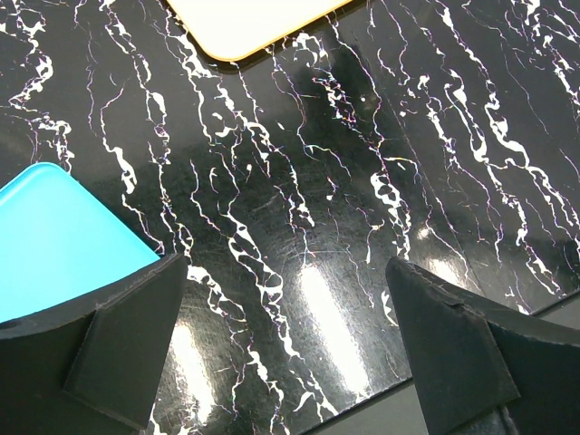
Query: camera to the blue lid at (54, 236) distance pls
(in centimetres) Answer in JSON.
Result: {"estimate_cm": 33.3}
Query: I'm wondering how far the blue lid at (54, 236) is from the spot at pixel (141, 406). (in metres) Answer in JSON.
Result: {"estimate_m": 0.291}
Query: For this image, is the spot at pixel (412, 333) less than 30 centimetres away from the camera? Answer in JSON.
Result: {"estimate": true}
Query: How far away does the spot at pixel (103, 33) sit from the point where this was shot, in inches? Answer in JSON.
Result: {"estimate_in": 15.3}
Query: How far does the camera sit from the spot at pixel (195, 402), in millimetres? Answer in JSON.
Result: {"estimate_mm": 319}
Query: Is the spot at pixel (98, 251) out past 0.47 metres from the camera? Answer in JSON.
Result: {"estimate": false}
